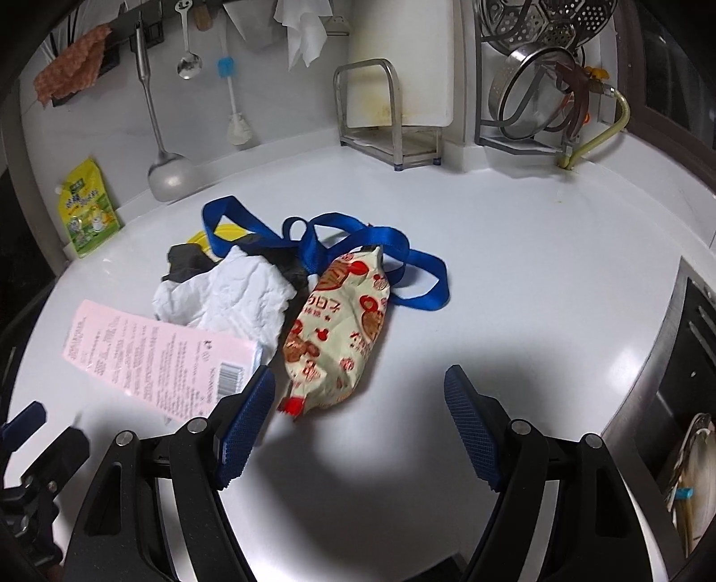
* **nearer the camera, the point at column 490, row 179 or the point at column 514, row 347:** point at column 514, row 347
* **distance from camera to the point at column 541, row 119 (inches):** 11.7
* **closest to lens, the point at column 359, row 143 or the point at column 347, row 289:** point at column 347, row 289
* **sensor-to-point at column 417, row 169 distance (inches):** 14.0
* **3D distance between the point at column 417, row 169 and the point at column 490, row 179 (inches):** 4.2
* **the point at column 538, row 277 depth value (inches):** 7.3
